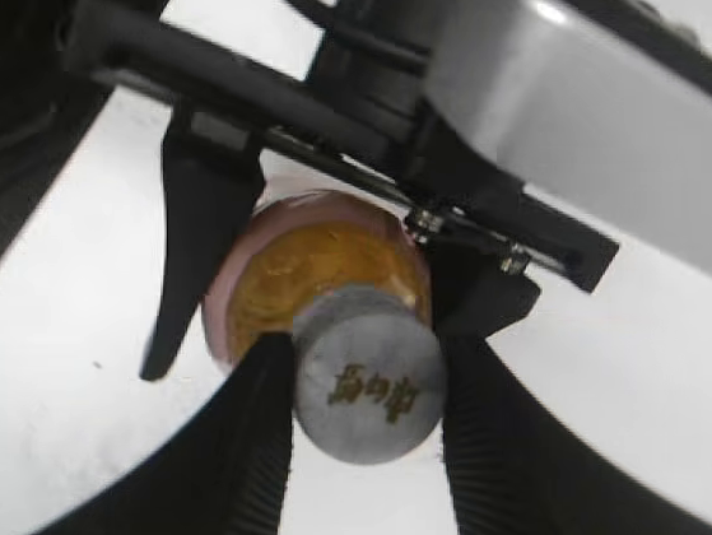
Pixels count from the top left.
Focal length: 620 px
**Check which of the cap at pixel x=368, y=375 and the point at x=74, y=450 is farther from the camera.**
The point at x=74, y=450.

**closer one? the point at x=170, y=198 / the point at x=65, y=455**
The point at x=170, y=198.

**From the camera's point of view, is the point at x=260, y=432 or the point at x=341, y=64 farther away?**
The point at x=341, y=64.

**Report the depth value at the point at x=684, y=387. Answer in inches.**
Approximately 15.4 inches.

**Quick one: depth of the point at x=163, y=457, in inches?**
Approximately 3.1 inches.

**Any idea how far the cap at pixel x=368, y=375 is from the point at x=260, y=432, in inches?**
Approximately 1.0 inches.

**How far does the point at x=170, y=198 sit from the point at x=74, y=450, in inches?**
Approximately 9.2 inches.

